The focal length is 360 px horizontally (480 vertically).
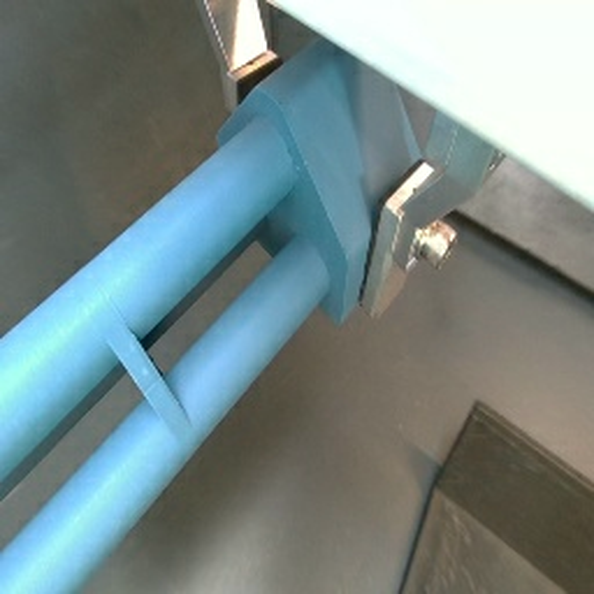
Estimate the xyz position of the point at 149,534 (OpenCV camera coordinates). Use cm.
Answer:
(-7.0, 8.8, 17.9)

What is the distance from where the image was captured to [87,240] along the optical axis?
0.22 metres

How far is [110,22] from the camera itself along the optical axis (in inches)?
8.84

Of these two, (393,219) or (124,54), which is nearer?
(393,219)

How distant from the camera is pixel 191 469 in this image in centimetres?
19.3

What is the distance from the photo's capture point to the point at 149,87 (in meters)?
0.24

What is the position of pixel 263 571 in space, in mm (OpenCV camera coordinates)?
(-13, 99, 174)

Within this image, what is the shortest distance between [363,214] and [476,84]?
0.06m

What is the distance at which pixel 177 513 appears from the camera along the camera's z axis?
0.18m

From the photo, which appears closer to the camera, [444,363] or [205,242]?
[205,242]

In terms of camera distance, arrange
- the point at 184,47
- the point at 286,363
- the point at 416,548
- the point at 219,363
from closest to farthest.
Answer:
1. the point at 219,363
2. the point at 416,548
3. the point at 286,363
4. the point at 184,47

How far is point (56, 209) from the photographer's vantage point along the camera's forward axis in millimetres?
208

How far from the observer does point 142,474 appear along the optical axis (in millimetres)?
100

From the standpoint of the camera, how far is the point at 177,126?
25.4 centimetres

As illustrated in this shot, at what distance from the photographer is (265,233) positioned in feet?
0.50

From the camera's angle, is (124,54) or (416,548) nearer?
(416,548)

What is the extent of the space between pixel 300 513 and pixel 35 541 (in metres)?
0.12

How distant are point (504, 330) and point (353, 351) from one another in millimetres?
102

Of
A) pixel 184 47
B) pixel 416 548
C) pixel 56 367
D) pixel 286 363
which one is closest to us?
pixel 56 367

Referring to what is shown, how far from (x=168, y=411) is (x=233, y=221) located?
0.04m

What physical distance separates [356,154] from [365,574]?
147 mm

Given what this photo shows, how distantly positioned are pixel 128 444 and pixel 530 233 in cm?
26.7

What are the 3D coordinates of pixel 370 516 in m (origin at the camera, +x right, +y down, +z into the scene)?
(0.041, 0.084, 0.186)
